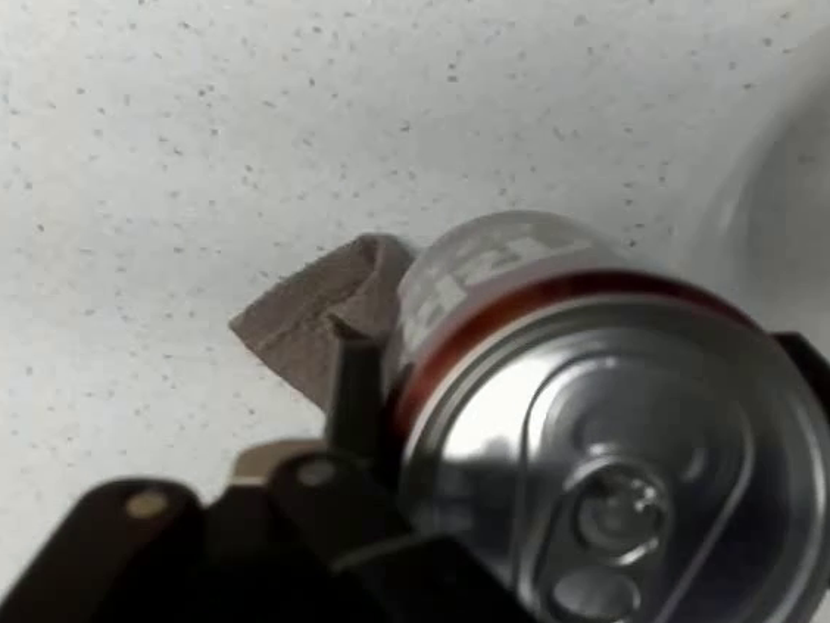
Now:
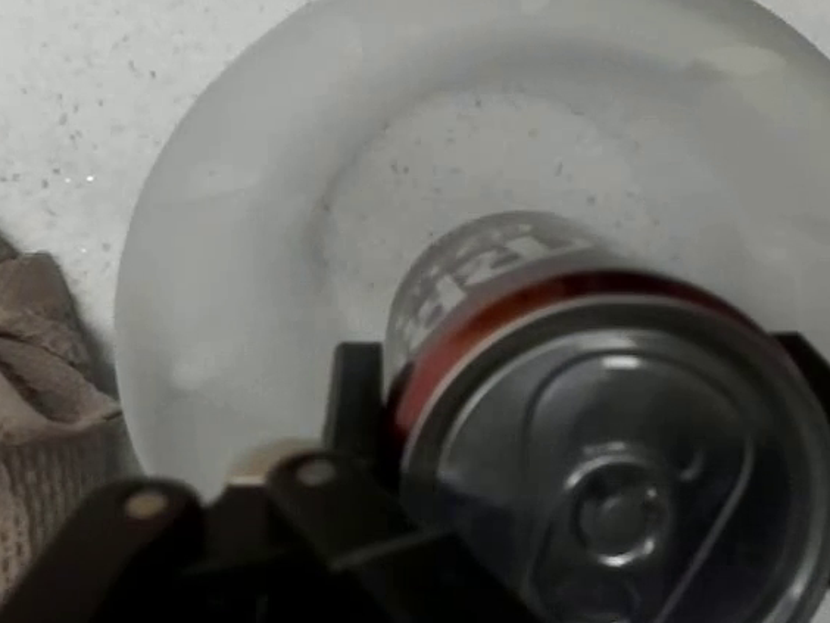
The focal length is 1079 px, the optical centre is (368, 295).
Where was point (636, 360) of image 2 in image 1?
moved
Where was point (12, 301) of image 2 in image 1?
hidden
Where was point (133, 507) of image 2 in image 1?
on the gripper
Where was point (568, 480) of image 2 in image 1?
moved
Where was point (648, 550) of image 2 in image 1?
moved
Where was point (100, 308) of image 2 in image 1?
hidden
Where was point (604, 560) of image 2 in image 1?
moved
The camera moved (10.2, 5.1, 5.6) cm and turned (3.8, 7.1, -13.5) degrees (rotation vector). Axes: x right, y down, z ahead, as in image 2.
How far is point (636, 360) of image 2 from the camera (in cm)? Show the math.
Same point in image 1: it moved, so can't triangulate
Depth by eye ~ 14.1 cm
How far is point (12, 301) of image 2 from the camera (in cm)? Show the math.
Same point in image 1: hidden, so can't triangulate
Depth by eye ~ 33.6 cm
